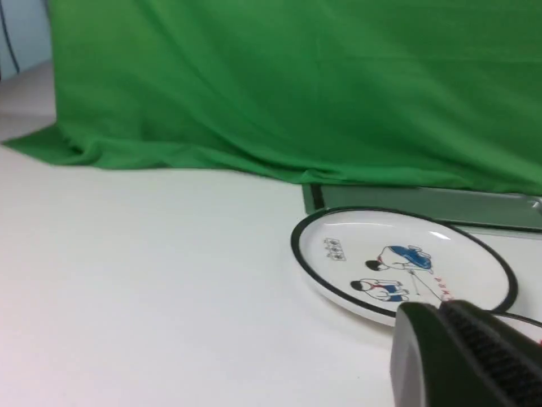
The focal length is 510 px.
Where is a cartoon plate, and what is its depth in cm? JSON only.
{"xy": [382, 258], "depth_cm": 48.5}
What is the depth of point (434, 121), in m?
0.636
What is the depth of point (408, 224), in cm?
52.7
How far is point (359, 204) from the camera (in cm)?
59.7
